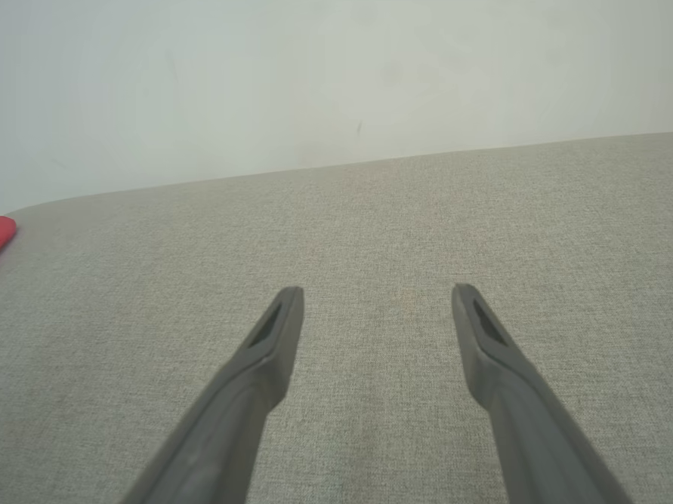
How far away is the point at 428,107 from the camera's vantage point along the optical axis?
0.58m

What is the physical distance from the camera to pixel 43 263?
39.7 cm

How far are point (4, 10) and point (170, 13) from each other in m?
0.28

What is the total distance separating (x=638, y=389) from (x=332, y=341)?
16.4 cm

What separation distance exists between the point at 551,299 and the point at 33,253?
1.620 ft

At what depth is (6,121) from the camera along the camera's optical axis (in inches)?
29.95

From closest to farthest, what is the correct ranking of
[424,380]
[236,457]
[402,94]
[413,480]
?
1. [236,457]
2. [413,480]
3. [424,380]
4. [402,94]

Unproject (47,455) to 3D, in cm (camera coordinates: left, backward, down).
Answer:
(16.2, -21.7, 11.5)

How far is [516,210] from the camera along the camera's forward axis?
289 mm

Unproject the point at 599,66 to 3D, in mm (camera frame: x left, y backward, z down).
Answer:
(-370, -489, -264)

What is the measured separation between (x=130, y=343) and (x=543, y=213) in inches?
12.44

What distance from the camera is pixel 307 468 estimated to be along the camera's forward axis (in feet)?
0.56

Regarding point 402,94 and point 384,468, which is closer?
point 384,468

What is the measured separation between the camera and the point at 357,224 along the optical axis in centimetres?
31.9

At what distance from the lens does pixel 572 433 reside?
0.189ft

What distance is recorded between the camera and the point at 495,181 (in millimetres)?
340

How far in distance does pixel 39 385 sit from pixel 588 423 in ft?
1.08

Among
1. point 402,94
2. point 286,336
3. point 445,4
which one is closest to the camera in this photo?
point 286,336

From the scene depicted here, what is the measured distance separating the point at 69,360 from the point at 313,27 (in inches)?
20.04

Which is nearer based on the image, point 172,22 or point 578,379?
point 578,379

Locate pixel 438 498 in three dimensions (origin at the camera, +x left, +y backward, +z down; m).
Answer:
(-0.044, -0.146, 0.107)

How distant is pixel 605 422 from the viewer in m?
0.15

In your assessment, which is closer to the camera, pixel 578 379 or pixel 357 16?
pixel 578 379
